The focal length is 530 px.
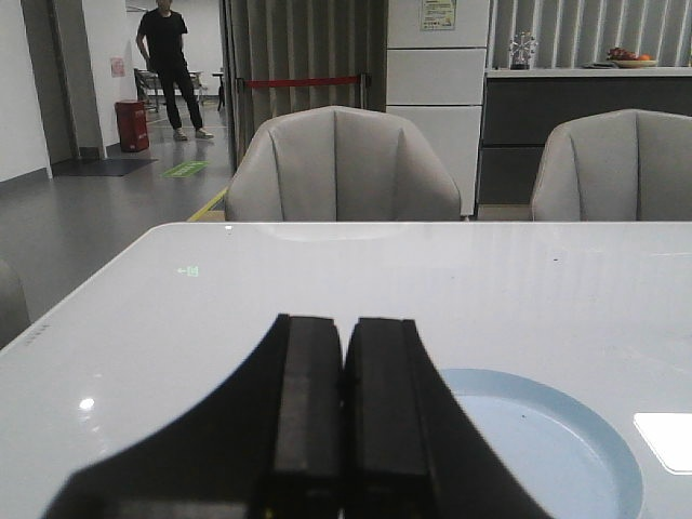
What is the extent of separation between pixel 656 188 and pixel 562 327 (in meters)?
0.667

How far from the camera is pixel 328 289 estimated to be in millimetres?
646

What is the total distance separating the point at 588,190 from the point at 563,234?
26.2cm

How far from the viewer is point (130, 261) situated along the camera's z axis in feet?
2.423

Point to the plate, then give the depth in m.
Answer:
(562, 454), 0.374 m

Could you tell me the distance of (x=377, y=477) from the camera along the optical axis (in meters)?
0.069

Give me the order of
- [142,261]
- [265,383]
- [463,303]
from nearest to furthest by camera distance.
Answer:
[265,383] → [463,303] → [142,261]

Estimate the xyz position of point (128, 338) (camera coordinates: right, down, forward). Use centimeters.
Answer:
(-21.8, 10.3, 53.3)

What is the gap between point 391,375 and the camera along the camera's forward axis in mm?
91

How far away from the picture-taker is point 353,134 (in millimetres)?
1170

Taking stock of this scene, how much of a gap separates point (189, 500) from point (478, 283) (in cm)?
62.6

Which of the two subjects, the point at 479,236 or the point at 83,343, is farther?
the point at 479,236

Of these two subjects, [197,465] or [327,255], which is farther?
[327,255]

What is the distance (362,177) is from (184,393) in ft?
2.565

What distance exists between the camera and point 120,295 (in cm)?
63.1

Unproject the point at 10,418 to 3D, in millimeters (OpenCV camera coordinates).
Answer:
(-261, 142, 414)

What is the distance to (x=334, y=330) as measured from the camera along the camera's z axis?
107 millimetres

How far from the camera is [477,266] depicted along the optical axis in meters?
0.713
